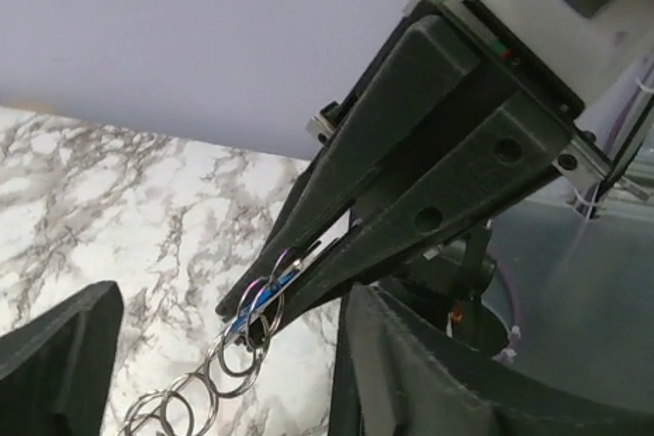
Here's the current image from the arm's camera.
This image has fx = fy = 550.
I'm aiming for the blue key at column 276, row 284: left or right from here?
right

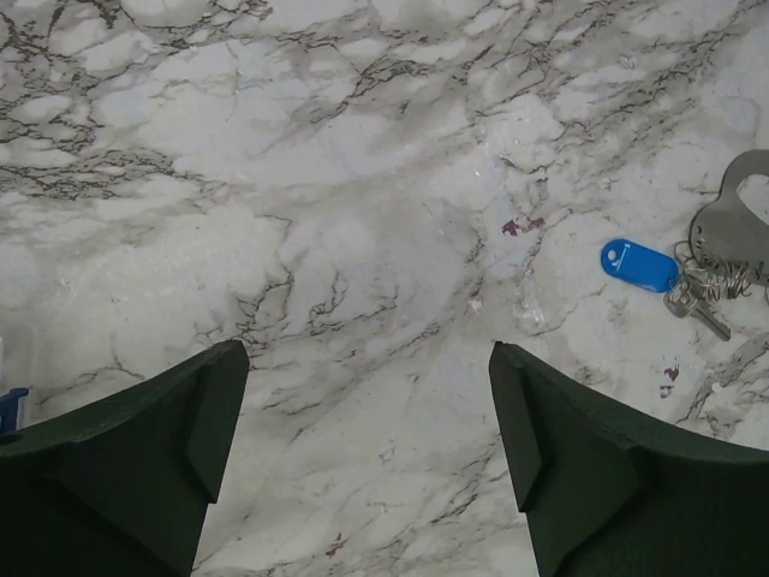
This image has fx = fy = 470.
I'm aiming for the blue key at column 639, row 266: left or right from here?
right

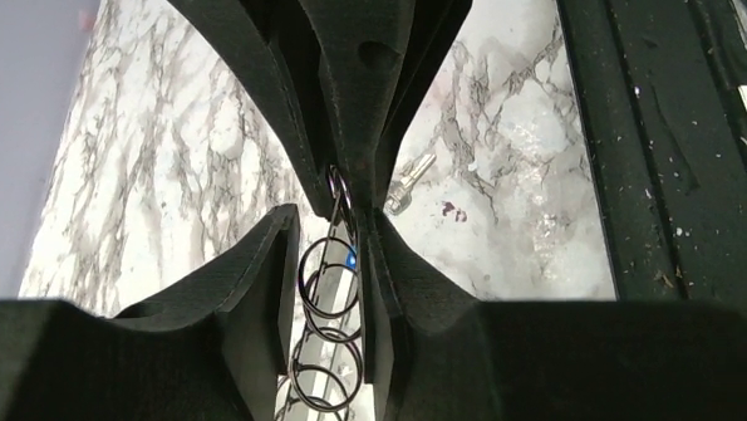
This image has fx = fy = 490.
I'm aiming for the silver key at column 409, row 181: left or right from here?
right

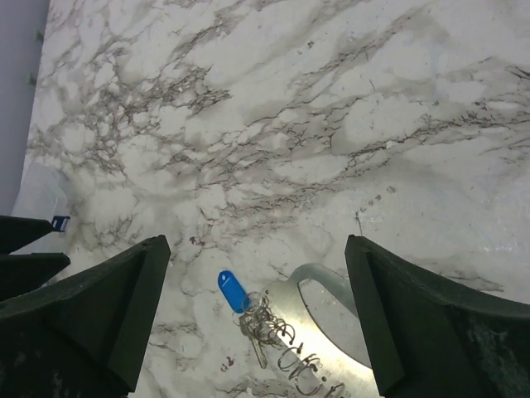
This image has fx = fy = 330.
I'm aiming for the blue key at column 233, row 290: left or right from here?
left

